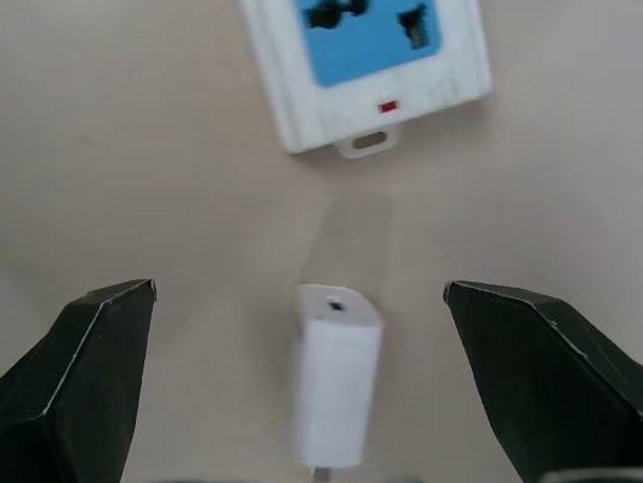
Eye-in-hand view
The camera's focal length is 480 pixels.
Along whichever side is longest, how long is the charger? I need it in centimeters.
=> 5.8 cm
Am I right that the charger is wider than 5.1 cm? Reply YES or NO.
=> NO
